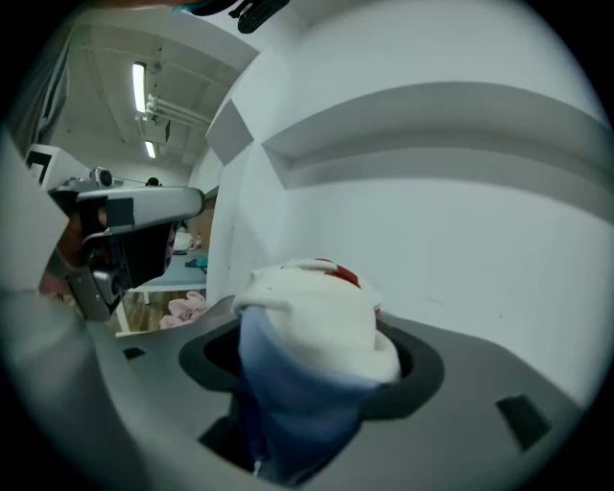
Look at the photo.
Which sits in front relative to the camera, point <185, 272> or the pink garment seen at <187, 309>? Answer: The pink garment seen at <187, 309>, it seems.
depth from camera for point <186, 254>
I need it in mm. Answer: The depth is 1240 mm.
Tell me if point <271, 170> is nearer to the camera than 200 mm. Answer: No
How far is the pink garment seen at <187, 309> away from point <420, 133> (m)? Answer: ~0.849 m
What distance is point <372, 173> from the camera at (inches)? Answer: Maybe 14.4 in.
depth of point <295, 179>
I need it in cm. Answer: About 57.7 cm.
